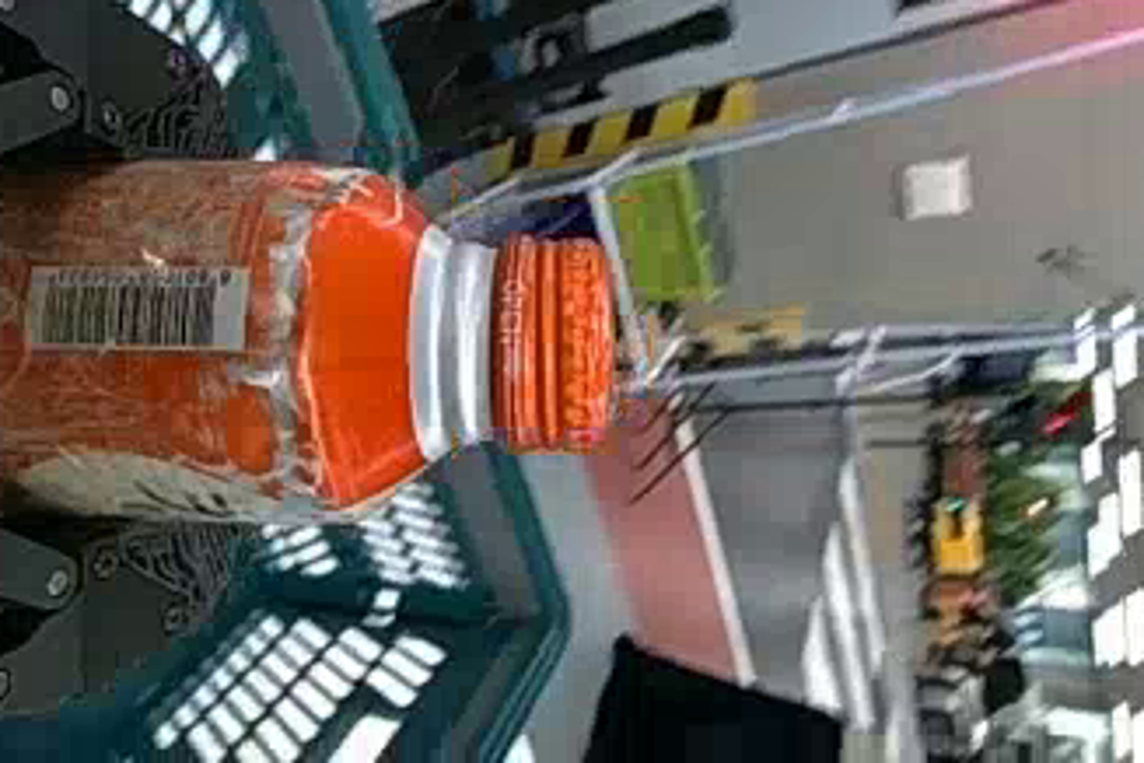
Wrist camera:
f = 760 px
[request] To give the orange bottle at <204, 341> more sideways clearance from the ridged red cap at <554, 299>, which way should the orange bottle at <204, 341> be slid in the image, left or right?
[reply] left
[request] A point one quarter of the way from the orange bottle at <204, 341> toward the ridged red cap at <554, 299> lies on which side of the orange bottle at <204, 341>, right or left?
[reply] right
